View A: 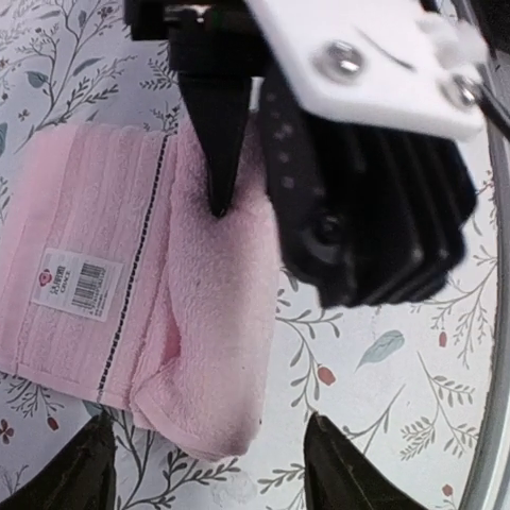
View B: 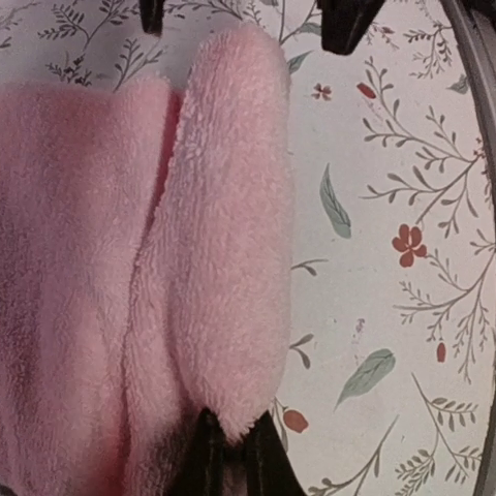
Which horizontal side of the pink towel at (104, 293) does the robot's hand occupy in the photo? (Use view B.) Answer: Right.
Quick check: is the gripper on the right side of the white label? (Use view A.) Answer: Yes.
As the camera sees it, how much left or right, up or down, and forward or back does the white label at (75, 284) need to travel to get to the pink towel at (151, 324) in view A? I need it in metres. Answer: 0.046 m to the right, 0.018 m down and 0.017 m back.
